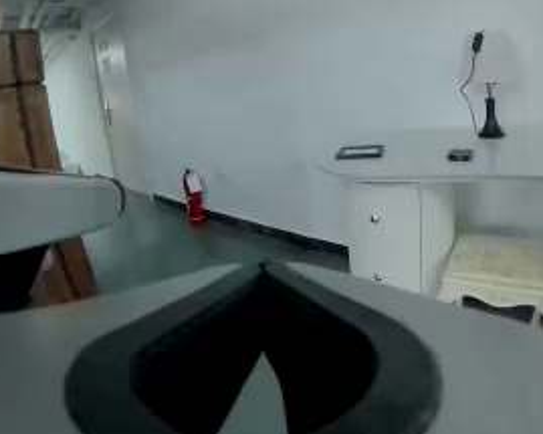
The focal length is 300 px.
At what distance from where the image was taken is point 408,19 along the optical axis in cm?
102.4

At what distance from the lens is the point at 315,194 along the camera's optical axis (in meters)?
1.77

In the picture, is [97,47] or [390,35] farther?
[97,47]

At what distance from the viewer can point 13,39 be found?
57.7cm

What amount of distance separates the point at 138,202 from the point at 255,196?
186.6 centimetres

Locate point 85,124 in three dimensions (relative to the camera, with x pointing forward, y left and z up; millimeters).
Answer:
(4072, 2850, 1259)

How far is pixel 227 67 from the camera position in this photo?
1823mm

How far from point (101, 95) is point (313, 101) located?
11.032 feet

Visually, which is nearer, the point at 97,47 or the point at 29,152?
the point at 29,152

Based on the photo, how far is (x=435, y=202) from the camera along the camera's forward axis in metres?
0.90

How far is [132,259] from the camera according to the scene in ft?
7.34

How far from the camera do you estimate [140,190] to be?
356.1cm

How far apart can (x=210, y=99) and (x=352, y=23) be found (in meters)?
1.21

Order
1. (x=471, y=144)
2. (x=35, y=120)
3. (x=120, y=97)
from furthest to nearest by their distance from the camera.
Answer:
1. (x=120, y=97)
2. (x=471, y=144)
3. (x=35, y=120)

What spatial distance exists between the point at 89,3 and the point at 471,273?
14.637ft

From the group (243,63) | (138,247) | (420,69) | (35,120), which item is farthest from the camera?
(138,247)

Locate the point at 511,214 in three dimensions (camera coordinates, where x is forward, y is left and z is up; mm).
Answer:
(1114, -992, -53)

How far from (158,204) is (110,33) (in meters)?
2.09

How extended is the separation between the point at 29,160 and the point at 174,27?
189.5 centimetres

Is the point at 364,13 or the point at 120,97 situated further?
the point at 120,97

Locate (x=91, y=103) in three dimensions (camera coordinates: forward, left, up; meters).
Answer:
(3.774, 2.603, 1.474)

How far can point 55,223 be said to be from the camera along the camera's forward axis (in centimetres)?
12.0

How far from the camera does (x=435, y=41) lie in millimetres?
1007
